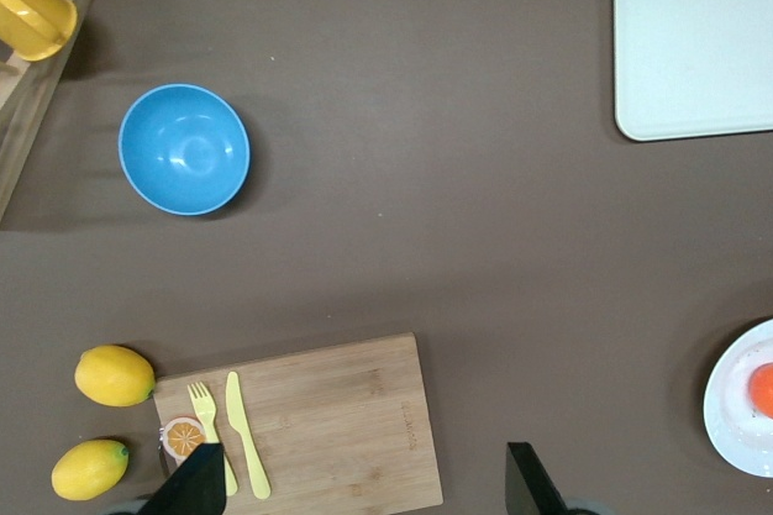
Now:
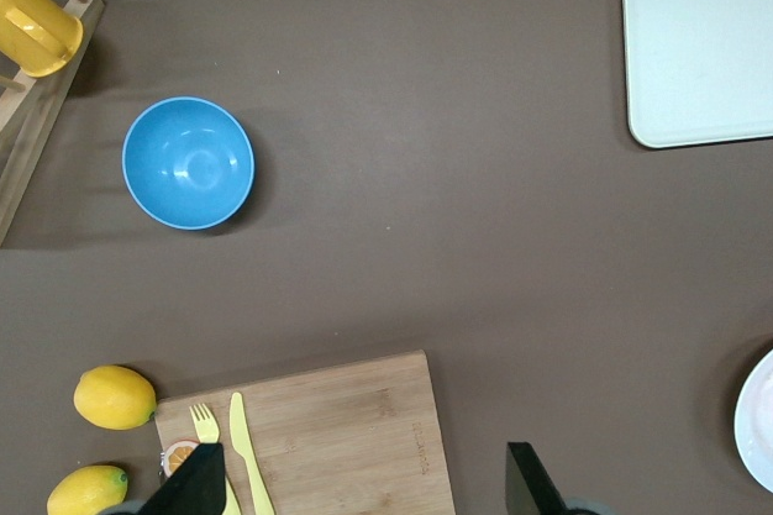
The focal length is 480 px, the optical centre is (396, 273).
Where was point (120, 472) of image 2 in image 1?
[121, 446]
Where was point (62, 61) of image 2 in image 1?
[56, 45]
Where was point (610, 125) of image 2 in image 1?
[597, 117]
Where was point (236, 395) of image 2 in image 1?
[232, 374]
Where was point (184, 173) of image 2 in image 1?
[180, 159]
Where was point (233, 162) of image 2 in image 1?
[229, 149]
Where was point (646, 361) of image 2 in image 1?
[624, 344]
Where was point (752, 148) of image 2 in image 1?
[732, 142]
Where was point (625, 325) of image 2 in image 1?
[605, 310]
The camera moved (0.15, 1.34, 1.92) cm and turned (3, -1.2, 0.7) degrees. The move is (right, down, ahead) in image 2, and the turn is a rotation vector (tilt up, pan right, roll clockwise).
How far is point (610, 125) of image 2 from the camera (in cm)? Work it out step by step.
In image 1: (597, 117)
Lens distortion: small
Without the rotation = (597, 117) rotated by (-3, 1.2, -0.7) degrees = (604, 141)
Disparity in y = 141 - 125 = 16 px
Pixels from centre = 141 - 273 = -132 px
Depth = (focal length * move down - pixels from centre * move ahead) / disparity = (480 * 1.34 - (-132) * 1.92) / 16 = (643.2 - (-253.44)) / 16 = 896.64 / 16 = 56.0 cm
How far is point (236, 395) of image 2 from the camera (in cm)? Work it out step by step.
In image 1: (232, 374)
Lens distortion: small
Without the rotation = (232, 374) rotated by (-3, 1.2, -0.7) degrees = (243, 402)
Disparity in x = 243 - 236 = 7 px, too small to triangulate
Depth by eye: about 55.8 cm
